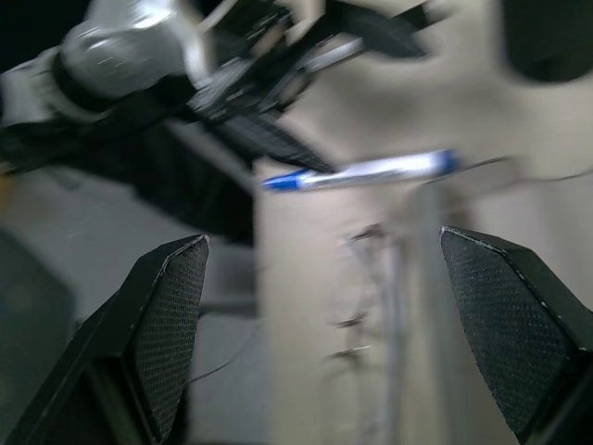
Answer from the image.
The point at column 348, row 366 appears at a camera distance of 194mm.
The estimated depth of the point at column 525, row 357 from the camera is 68mm.
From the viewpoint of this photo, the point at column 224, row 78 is 205mm away.
